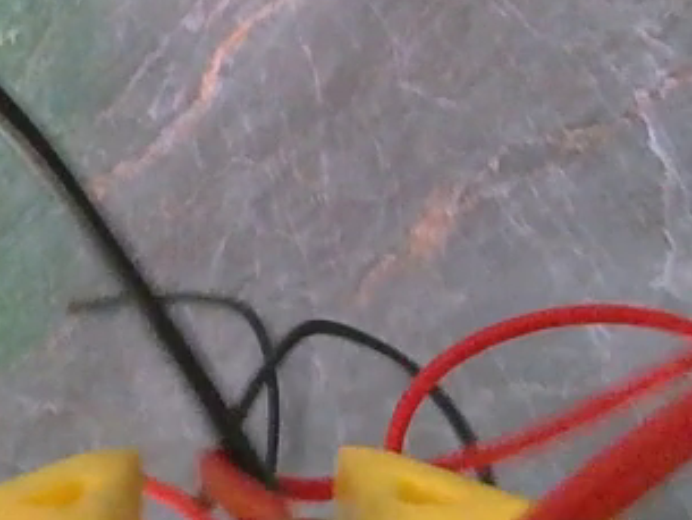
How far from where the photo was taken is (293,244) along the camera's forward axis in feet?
0.889

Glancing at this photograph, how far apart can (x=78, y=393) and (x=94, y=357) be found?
16mm

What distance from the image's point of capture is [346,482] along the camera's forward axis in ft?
0.296

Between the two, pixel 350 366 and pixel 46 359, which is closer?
pixel 350 366

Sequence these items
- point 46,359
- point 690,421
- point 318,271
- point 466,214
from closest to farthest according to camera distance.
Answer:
point 690,421 → point 466,214 → point 318,271 → point 46,359

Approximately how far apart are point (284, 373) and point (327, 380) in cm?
1.7

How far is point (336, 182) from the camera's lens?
10.35 inches

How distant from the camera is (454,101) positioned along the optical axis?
0.241 m

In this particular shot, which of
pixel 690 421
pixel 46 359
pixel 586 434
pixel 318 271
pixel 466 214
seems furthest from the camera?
pixel 46 359

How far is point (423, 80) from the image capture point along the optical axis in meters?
0.248

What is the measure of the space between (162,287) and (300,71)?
0.295 ft

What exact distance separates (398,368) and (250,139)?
0.096 meters

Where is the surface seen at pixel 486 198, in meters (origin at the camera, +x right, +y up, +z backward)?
(0.035, 0.016, -0.230)

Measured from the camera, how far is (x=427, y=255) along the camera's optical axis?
23.9cm

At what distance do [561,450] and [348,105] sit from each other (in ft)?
0.374

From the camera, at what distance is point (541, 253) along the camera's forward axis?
0.717 ft

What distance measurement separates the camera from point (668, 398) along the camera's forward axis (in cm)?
19.7

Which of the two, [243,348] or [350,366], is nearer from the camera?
[350,366]

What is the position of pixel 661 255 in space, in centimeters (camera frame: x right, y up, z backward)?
(6.7, 0.2, -20.1)

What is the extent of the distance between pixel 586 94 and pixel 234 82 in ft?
0.421

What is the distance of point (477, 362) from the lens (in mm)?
225

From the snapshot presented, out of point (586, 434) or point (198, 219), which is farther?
point (198, 219)

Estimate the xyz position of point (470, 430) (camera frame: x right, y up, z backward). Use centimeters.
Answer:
(2.9, -4.0, -22.4)
